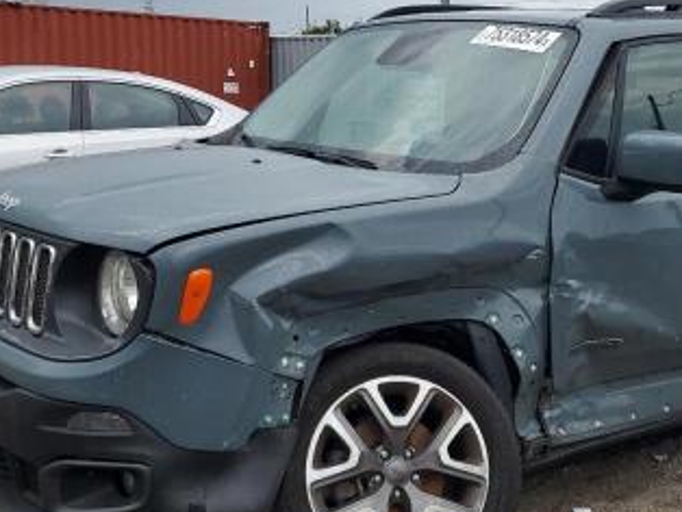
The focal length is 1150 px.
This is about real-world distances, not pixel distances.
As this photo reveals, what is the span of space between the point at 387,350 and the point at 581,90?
3.70 feet

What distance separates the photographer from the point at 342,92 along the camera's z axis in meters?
4.27

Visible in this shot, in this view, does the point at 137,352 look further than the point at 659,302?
No

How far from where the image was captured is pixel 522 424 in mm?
3504

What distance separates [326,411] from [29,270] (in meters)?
0.91

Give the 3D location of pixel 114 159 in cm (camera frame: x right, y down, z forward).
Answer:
(-76, -32, 395)

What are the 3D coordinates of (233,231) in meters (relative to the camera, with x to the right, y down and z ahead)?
(-0.27, -0.06, 2.97)

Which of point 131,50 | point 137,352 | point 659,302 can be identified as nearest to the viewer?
point 137,352

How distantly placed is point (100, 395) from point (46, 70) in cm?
632

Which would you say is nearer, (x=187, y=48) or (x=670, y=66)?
(x=670, y=66)

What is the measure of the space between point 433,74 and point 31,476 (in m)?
1.89

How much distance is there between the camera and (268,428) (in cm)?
296

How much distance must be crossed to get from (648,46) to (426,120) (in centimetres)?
82

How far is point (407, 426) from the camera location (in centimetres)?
320

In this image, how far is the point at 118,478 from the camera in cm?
299

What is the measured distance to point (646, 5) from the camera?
13.3ft

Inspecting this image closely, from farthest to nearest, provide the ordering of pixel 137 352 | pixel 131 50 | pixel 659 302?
pixel 131 50 > pixel 659 302 > pixel 137 352

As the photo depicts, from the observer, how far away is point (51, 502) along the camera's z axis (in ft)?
9.80

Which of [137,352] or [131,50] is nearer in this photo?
[137,352]

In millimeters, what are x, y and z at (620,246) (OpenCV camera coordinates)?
(900, -33, 3649)

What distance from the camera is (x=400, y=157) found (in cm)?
368

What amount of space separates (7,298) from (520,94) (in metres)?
1.70

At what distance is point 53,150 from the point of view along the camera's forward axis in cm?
849
